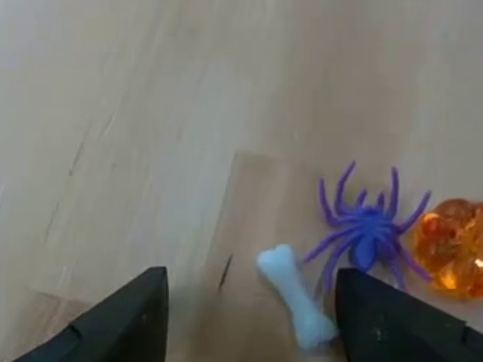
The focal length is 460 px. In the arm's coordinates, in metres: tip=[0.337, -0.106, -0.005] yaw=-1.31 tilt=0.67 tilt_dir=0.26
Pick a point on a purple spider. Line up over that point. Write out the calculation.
Purple spider: pixel (366, 226)
Where the gripper would land: (254, 288)
Gap right in the picture ≈ 0.028 m
Gap up in the picture ≈ 0.015 m
Picture right, in the arm's axes = (cos(yaw), sin(yaw)) = (cos(-1.31), sin(-1.31)) = (0.258, -0.966)
Picture up, in the arm's axes = (-sin(yaw), cos(yaw)) = (0.966, 0.258)
Move = gap right · picture right + gap up · picture up = 0.028 · (0.258, -0.966) + 0.015 · (0.966, 0.258) = (0.022, -0.023) m
Goal = tip + move = (0.337, -0.106) + (0.022, -0.023) = (0.359, -0.129) m
Length of the move = √(0.022² + (-0.023)²) = 0.032 m
Lined up before moving (within 0.02 m)? 0.032 ≥ 0.02, so no
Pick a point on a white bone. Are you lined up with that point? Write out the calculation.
White bone: pixel (296, 296)
Where the gripper would land: (254, 288)
Gap right in the picture ≈ 0.010 m
Gap up in the picture ≈ -0.002 m
Picture right, in the arm's axes = (cos(yaw), sin(yaw)) = (cos(-1.31), sin(-1.31)) = (0.258, -0.966)
Picture up, in the arm's axes = (-sin(yaw), cos(yaw)) = (0.966, 0.258)
Move = gap right · picture right + gap up · picture up = 0.010 · (0.258, -0.966) + (-0.002) · (0.966, 0.258) = (0.001, -0.010) m
Goal = tip + move = (0.337, -0.106) + (0.001, -0.010) = (0.338, -0.116) m
Length of the move = √(0.001² + (-0.010)²) = 0.010 m
Lined up (within 0.02 m)? 0.010 < 0.02, so yes
